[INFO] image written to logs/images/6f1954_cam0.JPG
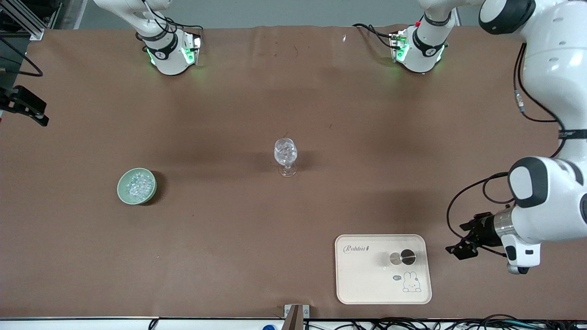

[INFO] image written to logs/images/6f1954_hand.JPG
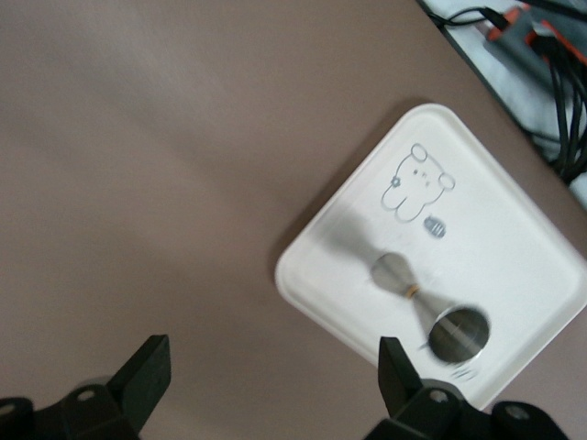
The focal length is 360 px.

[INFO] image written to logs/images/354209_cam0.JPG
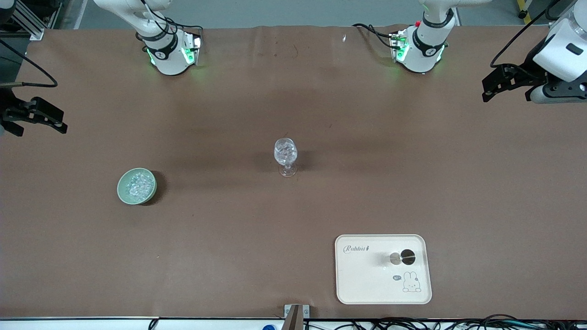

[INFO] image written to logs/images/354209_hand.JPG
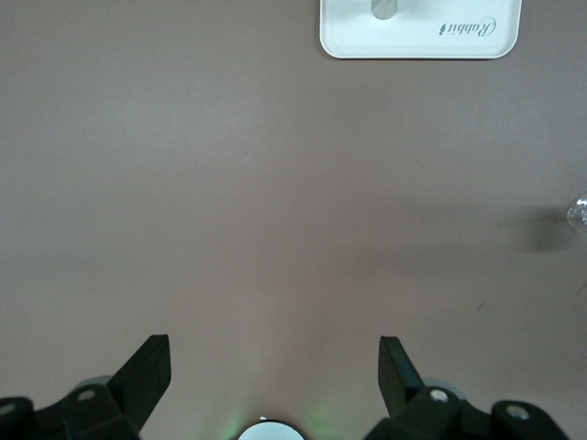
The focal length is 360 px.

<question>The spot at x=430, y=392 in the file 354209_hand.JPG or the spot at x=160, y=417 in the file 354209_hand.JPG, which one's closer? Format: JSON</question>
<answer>{"value": "spot at x=430, y=392 in the file 354209_hand.JPG"}</answer>
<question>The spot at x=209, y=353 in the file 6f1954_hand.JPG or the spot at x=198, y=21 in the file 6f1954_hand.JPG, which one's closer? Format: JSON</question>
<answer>{"value": "spot at x=198, y=21 in the file 6f1954_hand.JPG"}</answer>
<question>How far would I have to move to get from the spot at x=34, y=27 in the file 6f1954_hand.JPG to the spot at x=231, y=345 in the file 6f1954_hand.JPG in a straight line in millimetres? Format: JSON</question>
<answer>{"value_mm": 297}</answer>
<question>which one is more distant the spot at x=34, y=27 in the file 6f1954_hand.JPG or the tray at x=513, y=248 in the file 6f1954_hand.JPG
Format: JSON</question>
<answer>{"value": "tray at x=513, y=248 in the file 6f1954_hand.JPG"}</answer>
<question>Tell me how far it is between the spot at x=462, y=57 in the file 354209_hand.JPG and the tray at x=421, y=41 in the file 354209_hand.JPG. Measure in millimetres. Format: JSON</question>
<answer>{"value_mm": 68}</answer>
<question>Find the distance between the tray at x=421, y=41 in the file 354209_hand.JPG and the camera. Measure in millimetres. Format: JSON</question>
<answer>{"value_mm": 562}</answer>
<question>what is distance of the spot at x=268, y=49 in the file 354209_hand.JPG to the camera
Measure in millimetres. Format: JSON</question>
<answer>{"value_mm": 574}</answer>
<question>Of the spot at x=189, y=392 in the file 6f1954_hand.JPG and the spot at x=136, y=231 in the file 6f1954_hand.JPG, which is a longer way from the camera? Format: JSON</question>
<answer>{"value": "spot at x=189, y=392 in the file 6f1954_hand.JPG"}</answer>
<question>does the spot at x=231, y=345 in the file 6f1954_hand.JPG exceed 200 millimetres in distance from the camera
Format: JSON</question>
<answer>{"value": true}</answer>
